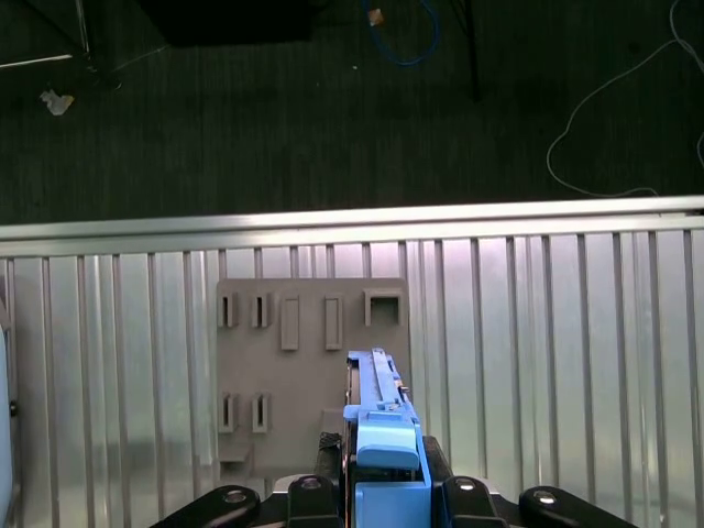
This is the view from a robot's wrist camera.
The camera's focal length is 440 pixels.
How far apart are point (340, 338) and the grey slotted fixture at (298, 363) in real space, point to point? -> Around 0.053 m.
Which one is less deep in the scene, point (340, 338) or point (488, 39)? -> Point (340, 338).
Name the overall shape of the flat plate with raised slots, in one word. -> Rectangular
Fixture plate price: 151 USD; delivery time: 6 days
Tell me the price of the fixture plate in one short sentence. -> The fixture plate's price is 151 USD.
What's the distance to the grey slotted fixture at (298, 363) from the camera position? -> Around 0.468 m.
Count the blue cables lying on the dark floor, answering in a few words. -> One blue cable
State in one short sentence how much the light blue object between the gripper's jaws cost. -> The photo can't show what the light blue object cost.
